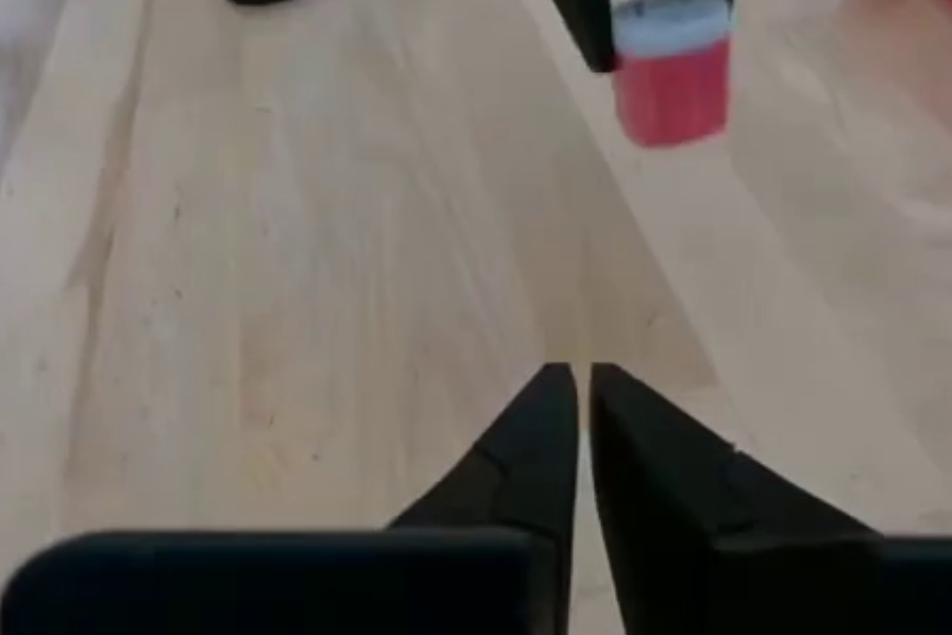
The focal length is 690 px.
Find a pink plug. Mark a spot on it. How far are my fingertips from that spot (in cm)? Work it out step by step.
Where the fingertips would meet: pixel (580, 391), depth ≈ 10.9 cm
Pink plug: pixel (671, 26), depth ≈ 17.7 cm
Forward = object depth − fingertip depth = 17.7 − 10.9 = 6.8 cm
Right of the fingertips ≈ 3.0 cm
Down from the fingertips ≈ -8.2 cm
Distance = √(forward² + right² + down²) = √(6.8² + 3.0² + (-8.2)²) = 11.1 cm
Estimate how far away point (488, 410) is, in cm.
20.1
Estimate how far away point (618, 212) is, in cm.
25.2
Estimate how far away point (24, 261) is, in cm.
24.5
